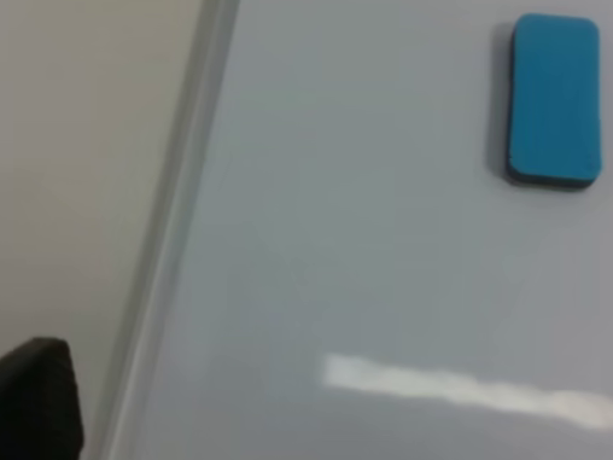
Q1. From where this photo was taken, how far away is the point at <291, 300>?
A) 376mm
B) 93mm
C) 187mm
D) 755mm
A1. A)

Q2. Please determine how far apart the point at <530, 216> and the point at <208, 207> are.
A) 87mm
B) 43mm
C) 177mm
D) 359mm
A2. C)

Q3. What is the distance between the camera and the point at <530, 216>?
A) 609mm
B) 398mm
A3. B)

Q4. is the point at <208, 207> further away than 700mm from cam
A) No
B) Yes
A4. A)

